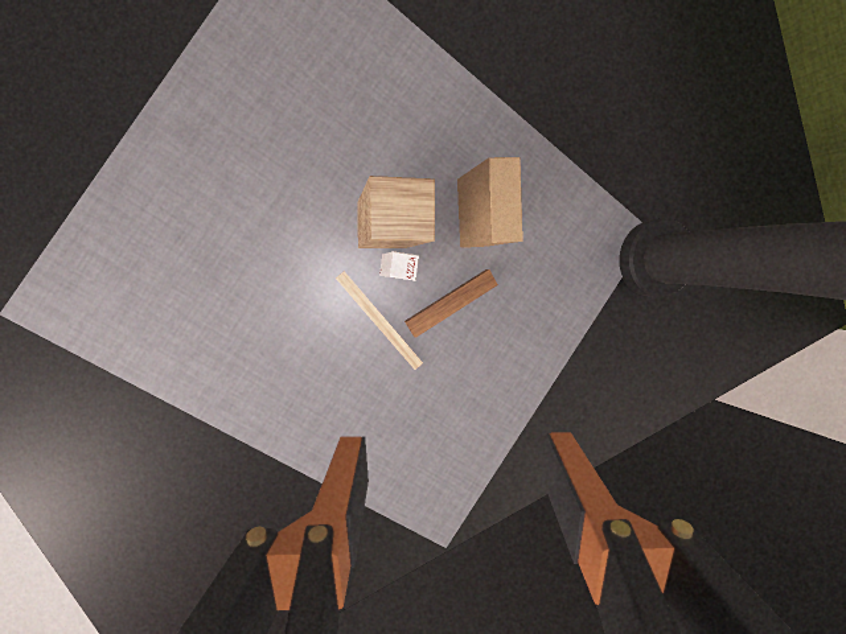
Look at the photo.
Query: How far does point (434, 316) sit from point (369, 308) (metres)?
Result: 0.07 meters
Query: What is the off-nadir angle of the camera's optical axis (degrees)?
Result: 14°
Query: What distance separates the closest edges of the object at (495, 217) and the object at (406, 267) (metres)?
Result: 0.06 meters
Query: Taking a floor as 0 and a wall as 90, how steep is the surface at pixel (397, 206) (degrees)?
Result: 0°
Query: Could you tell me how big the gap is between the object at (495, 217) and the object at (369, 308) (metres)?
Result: 0.11 meters
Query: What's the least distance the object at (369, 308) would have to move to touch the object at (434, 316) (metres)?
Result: 0.01 meters
